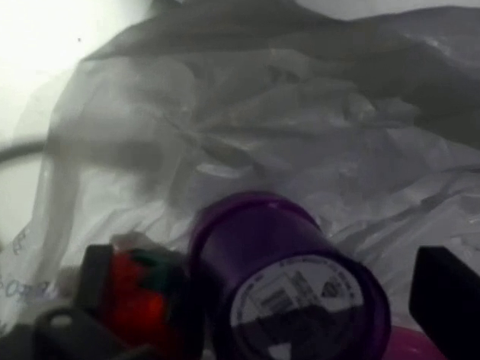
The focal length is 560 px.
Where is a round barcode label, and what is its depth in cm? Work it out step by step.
Position in the image: (298, 303)
Edges: (236, 344), (358, 283)
Apparent size = sqrt((358 - 236)^2 + (344 - 283)^2) = 136 px
Physical size: about 3.6 cm
Depth = focal length * physical size / apparent size = 560 * 3.6 / 136 = 14.8 cm
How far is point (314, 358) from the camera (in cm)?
14.9
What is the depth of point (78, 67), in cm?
18.7
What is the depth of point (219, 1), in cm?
18.0
